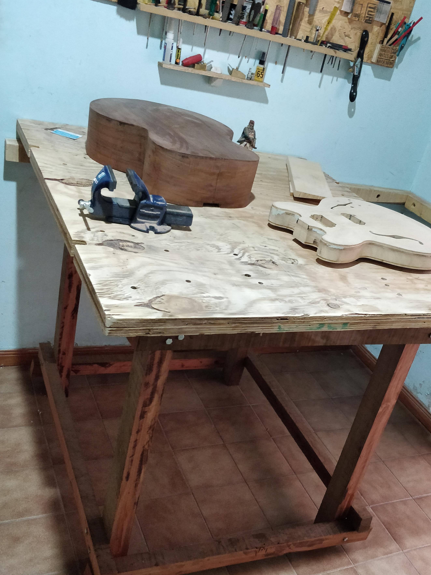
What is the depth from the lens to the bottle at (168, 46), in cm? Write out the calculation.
Edge pixels: (171, 30), (166, 63)
True size parallel to the image plane ≈ 11.5 cm
Size in pixels = √((171 - 166)² + (63 - 30)²) = 33 px
Focal length ≈ 520 px
Depth = focal length · true size / size in pixels = 520 · 11.5 / 33 = 181.2 cm
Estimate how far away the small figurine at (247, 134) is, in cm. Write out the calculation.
Edge pixels: (250, 119), (250, 150)
True size parallel to the image plane ≈ 12.2 cm
Size in pixels = 150 - 119 = 31 px
Depth = focal length · true size / size in pixels = 520 · 12.2 / 31 = 204.6 cm
